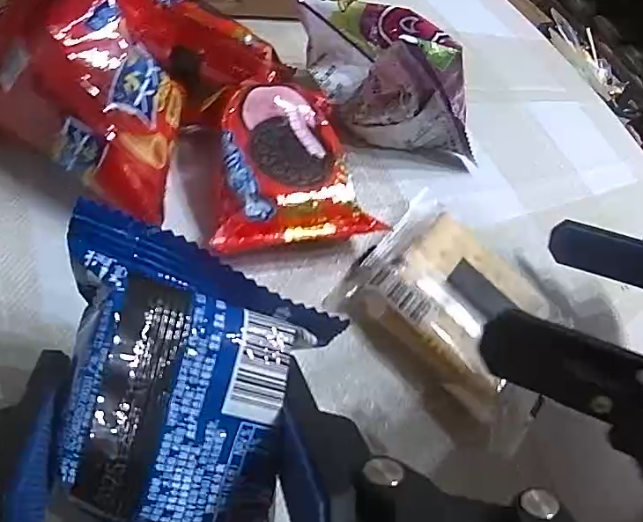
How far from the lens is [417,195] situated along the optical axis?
224 mm

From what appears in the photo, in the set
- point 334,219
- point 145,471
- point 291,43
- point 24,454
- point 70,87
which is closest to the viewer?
point 24,454

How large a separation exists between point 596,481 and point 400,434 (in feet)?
0.34

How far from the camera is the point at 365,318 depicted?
188 mm

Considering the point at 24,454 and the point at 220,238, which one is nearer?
the point at 24,454

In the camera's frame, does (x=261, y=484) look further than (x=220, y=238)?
No

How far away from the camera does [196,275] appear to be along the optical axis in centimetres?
11.5

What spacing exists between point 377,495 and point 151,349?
0.169ft

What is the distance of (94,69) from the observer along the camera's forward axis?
152mm

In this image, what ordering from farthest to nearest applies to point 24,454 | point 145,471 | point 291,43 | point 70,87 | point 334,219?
point 291,43 > point 334,219 > point 70,87 > point 145,471 > point 24,454

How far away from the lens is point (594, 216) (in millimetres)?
274

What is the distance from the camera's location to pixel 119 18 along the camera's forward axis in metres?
0.16

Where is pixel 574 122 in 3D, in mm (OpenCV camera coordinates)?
(179, -88, 335)

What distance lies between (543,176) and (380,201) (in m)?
0.12

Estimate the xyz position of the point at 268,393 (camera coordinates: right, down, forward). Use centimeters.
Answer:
(-1.0, 2.6, 10.6)

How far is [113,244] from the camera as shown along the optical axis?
10.8 centimetres

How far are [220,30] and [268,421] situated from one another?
5.82 inches

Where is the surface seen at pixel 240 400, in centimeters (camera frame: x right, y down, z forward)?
(-1.5, 2.7, 10.3)

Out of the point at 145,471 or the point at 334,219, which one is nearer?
the point at 145,471

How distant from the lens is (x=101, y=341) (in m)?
0.10

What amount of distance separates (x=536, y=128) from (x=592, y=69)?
2.908 ft

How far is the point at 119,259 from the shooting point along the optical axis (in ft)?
0.35

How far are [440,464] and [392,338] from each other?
4.7cm
